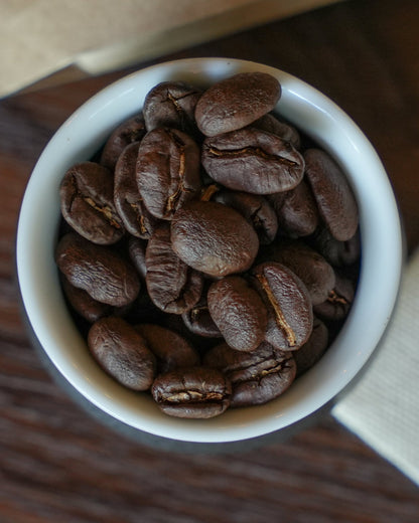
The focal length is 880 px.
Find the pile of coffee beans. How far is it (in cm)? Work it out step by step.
Position in the image: (210, 247)
Edges: (200, 416), (219, 81)
Span in the image = √((219 − 200)² + (416 − 81)²) = 336 px
Actual span ≈ 4.8 cm
Distance from the camera = focal length × actual span ÷ span in the image = 880 × 4.8 ÷ 336 = 12.6 cm
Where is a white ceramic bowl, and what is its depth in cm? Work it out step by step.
Position in the image: (364, 303)
Edges: (19, 245), (400, 264)
Span in the image = √((400 − 19)² + (264 − 245)²) = 381 px
Actual span ≈ 5.5 cm
Distance from the camera = focal length × actual span ÷ span in the image = 880 × 5.5 ÷ 381 = 12.7 cm
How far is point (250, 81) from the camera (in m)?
0.122
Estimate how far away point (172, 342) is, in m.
0.125
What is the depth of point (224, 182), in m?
0.124
